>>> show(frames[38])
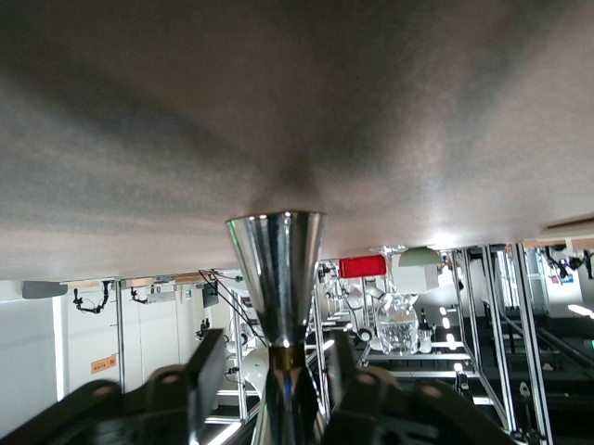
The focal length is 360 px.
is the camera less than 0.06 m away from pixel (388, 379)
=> No.
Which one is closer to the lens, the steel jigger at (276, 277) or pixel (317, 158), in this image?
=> pixel (317, 158)
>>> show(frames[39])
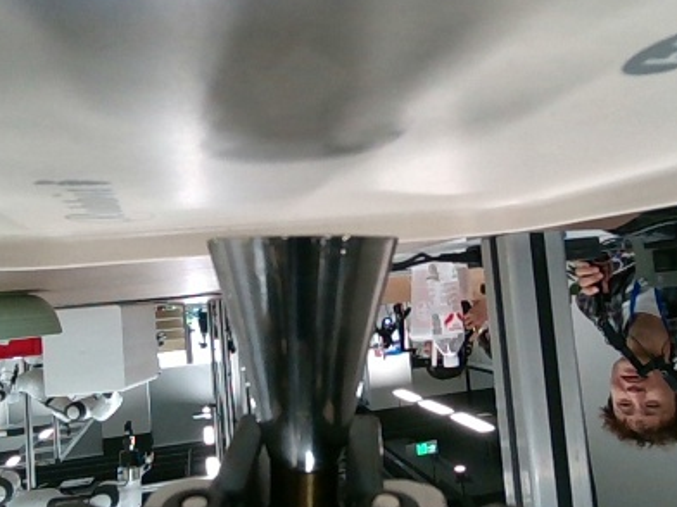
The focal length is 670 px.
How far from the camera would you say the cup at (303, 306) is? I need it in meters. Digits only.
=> 0.127
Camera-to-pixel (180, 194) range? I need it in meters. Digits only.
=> 0.186
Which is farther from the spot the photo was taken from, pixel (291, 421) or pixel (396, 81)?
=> pixel (291, 421)
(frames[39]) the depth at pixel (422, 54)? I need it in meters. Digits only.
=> 0.091
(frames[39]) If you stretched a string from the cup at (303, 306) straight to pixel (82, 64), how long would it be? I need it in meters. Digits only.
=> 0.061
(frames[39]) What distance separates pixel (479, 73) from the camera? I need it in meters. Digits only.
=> 0.102
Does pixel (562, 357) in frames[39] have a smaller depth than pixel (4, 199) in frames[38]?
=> No.
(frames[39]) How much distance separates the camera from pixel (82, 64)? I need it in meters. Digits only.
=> 0.083
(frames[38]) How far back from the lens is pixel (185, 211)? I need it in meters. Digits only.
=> 0.108
